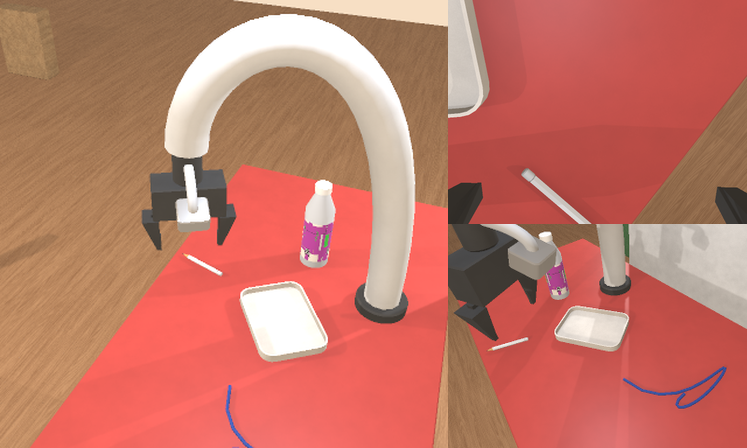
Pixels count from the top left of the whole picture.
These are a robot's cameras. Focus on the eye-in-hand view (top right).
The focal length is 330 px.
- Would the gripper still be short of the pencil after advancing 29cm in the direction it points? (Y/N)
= N
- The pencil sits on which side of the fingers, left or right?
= left
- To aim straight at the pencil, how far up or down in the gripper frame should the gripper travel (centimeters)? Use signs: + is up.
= -10
